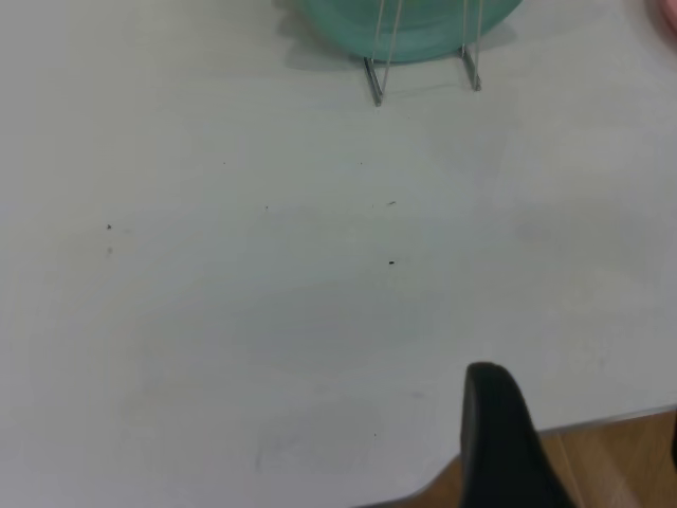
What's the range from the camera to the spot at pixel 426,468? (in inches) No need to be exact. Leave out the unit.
16

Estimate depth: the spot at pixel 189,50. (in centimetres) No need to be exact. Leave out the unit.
57

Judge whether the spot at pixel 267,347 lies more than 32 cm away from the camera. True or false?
True.

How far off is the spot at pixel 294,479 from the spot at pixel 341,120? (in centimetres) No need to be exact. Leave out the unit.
29

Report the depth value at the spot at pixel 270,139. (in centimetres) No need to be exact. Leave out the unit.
53

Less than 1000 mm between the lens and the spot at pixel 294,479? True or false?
True.

